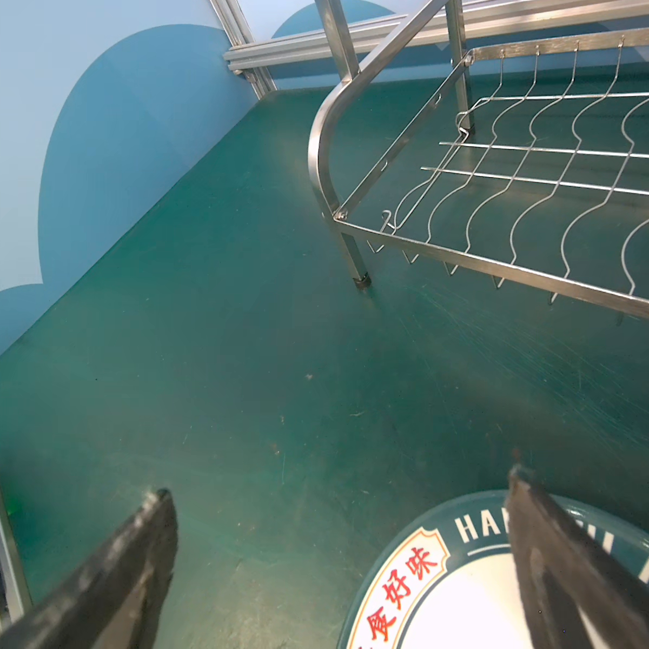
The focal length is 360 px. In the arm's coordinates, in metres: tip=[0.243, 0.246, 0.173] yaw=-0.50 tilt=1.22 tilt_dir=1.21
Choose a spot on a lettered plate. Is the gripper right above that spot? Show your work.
Lettered plate: at (456, 590)
Spot straight below the gripper: (431, 592)
Offset right in the image ~ 0.013 m
Offset up in the image ~ 0.000 m
Image right, in the arm's axes = (cos(yaw), sin(yaw)) = (cos(-0.50), sin(-0.50)) = (0.878, -0.479)
Image up, in the arm's axes = (-sin(yaw), cos(yaw)) = (0.479, 0.878)
Move = offset right * image right + offset up * image up = 0.013 * (0.878, -0.479) + 0.000 * (0.479, 0.878) = (0.011, -0.006) m
Goal = tip + move = (0.243, 0.246) + (0.011, -0.006) = (0.254, 0.240) m
Length of the move = sqrt(0.011**2 + (-0.006)**2) = 0.013 m
Lined up (within 0.02 m)? 0.013 < 0.02, so yes
